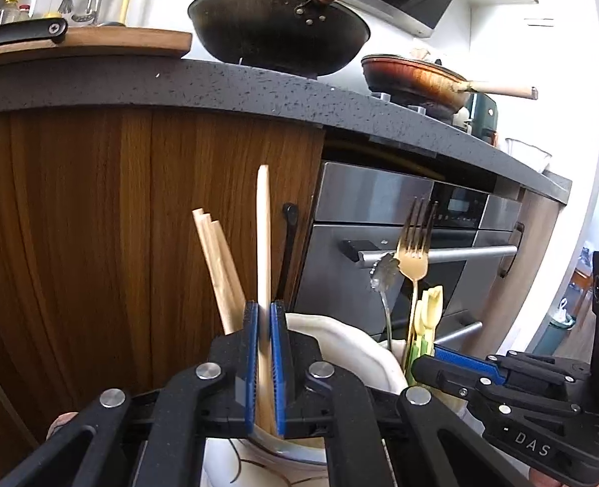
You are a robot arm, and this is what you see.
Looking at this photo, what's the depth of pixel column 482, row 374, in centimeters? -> 14.3 centimeters
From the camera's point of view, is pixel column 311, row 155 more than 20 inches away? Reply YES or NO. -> NO
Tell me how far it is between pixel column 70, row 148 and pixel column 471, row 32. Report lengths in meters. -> 1.567 meters
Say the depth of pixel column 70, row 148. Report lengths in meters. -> 0.219 meters
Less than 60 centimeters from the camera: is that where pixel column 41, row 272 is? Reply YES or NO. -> YES
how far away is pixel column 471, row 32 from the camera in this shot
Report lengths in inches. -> 39.4 inches
